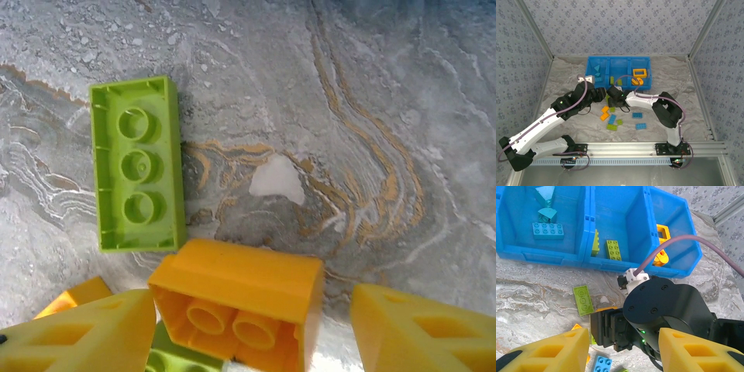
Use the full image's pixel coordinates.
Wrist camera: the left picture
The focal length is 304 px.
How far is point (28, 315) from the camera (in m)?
0.134
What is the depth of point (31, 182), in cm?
13.4
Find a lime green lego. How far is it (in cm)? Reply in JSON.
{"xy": [139, 174], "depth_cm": 11.6}
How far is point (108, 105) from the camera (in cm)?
11.6
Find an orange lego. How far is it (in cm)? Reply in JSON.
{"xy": [240, 287], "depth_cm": 8.8}
